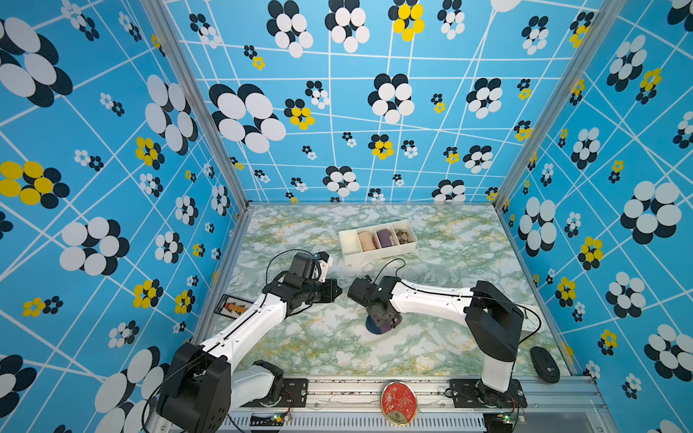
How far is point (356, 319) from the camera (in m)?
0.890
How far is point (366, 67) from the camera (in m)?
0.832
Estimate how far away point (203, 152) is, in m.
0.951
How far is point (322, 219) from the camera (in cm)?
117.1
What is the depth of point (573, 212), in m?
0.843
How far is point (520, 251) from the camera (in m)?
1.104
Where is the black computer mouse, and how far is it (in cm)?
(544, 365), 77.6 cm
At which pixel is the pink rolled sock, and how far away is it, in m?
(367, 243), 1.017 m
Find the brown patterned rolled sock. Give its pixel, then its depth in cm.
(402, 235), 104.9 cm
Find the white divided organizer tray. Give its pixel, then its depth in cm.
(364, 240), 102.2 cm
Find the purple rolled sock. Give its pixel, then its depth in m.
(384, 235), 1.048 m
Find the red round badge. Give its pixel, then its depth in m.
(399, 403), 0.706 m
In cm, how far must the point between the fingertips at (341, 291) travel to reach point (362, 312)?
12.9
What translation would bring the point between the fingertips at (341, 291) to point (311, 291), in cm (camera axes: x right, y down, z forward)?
-7.3, -3.1, -13.2
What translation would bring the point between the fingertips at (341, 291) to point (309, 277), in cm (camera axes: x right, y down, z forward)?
-7.6, -7.1, -15.3
